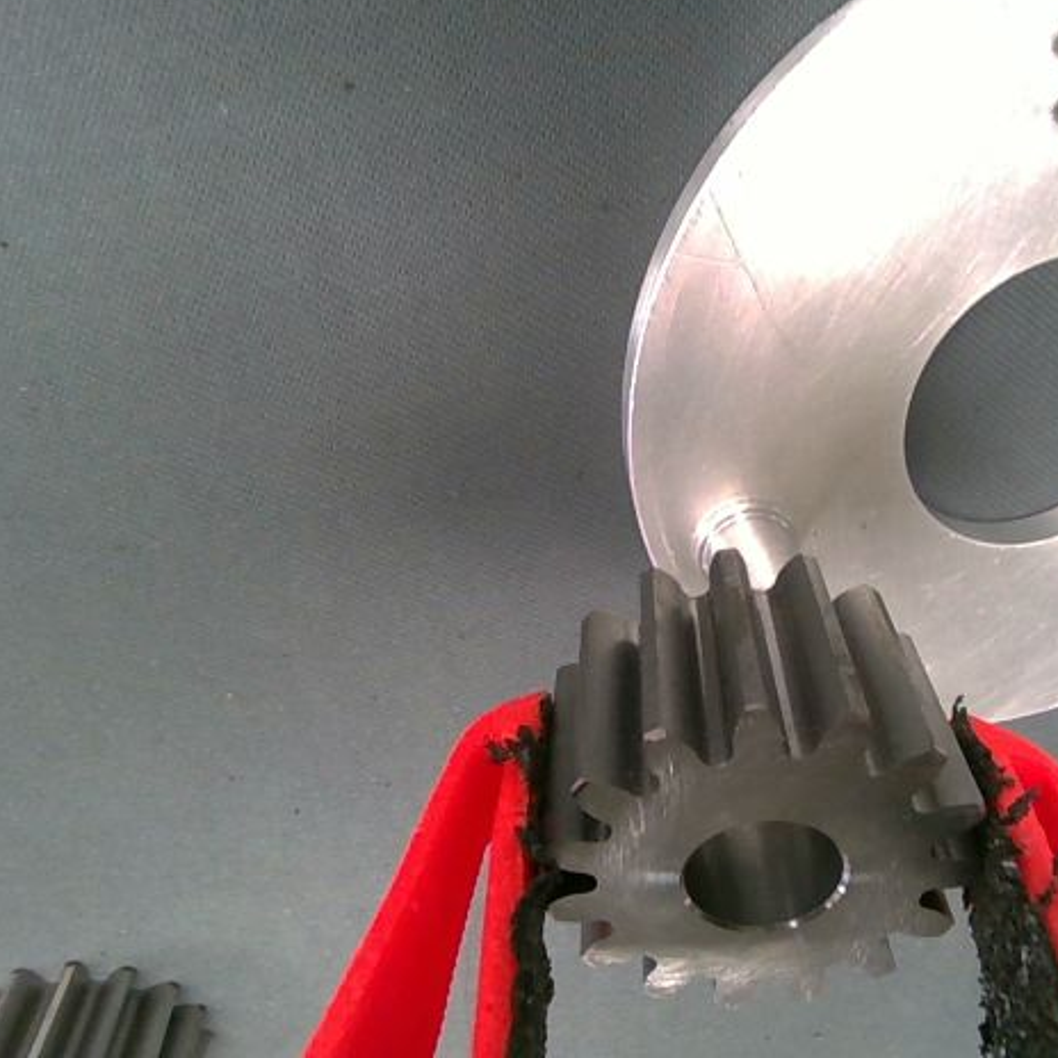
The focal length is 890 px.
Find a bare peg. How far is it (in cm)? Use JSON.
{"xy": [744, 527], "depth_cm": 14.4}
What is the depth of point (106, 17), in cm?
10.4
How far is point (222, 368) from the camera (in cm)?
12.7
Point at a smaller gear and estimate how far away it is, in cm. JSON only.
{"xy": [753, 796], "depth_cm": 7.7}
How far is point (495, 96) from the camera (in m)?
0.115
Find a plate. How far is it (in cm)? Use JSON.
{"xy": [831, 304], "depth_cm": 13.0}
